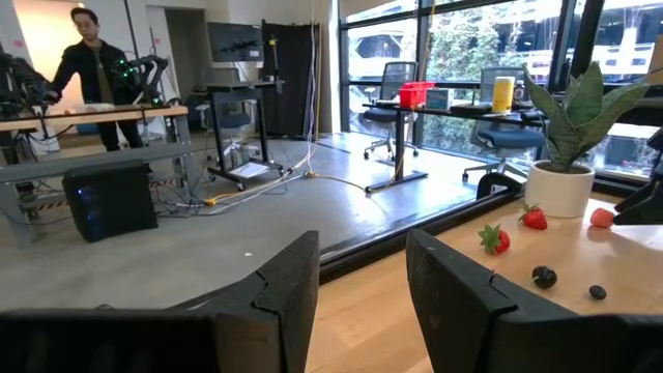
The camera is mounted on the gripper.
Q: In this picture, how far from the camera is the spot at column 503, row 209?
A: 0.59 metres.
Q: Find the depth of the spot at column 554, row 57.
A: 2.94 metres.
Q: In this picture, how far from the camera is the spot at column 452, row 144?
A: 3.66 metres.
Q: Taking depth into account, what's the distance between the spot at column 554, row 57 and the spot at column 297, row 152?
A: 2.82 metres.
